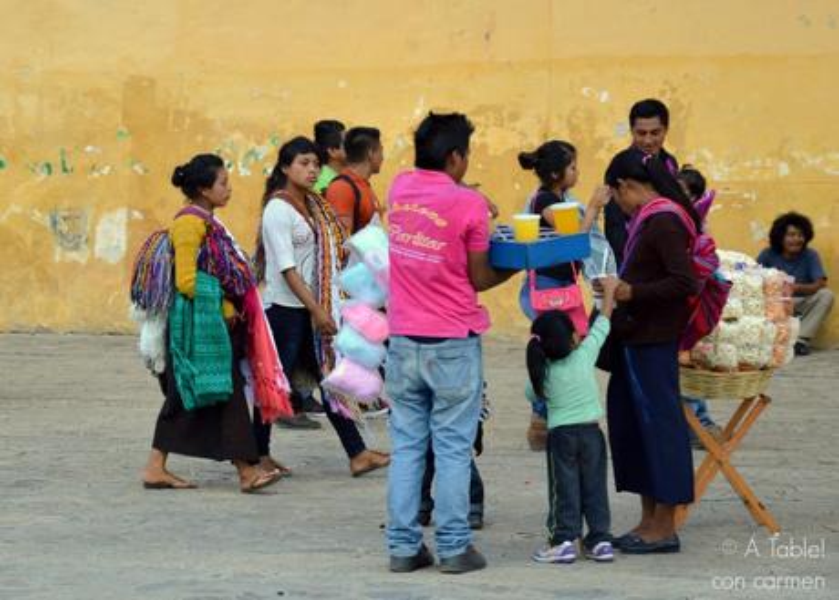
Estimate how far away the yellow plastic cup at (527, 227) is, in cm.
1198.0
